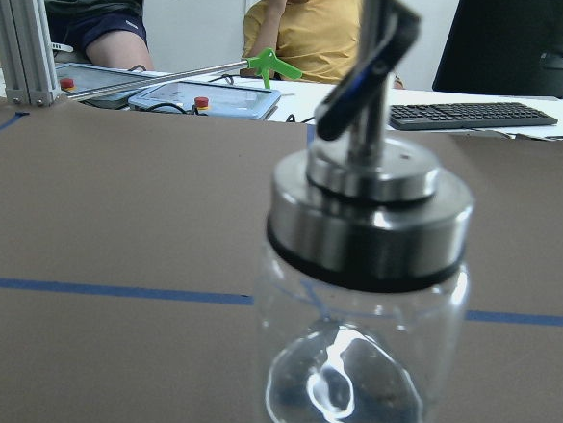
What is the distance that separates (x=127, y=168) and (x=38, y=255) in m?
0.169

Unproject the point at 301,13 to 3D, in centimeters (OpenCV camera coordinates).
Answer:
(7.3, -71.3, 159.6)

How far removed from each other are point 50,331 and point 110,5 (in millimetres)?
1539

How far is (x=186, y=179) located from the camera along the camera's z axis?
476mm

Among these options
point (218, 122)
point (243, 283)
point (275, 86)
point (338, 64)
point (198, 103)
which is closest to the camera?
point (243, 283)

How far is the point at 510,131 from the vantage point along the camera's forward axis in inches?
40.07

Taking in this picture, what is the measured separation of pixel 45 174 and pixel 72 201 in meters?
0.073

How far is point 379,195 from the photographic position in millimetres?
98

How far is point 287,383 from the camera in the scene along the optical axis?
0.180 metres

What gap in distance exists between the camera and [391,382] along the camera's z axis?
0.595 feet

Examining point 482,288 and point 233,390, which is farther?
point 482,288

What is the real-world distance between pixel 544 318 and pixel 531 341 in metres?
0.032

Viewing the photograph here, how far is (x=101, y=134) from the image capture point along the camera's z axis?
57.2cm

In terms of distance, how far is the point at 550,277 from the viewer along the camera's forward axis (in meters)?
0.365

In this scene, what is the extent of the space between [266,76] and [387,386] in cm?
103.5

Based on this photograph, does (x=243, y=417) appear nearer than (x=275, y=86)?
Yes

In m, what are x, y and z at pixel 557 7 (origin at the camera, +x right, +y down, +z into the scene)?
(0.434, -0.321, 0.689)

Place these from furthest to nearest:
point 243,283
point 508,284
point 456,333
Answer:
1. point 508,284
2. point 243,283
3. point 456,333

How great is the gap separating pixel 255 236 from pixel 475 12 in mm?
541

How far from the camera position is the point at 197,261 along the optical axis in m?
0.352

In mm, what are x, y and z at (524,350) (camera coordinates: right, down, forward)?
(160, 91, 291)

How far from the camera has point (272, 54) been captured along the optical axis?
1.102 meters

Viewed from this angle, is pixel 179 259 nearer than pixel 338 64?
Yes
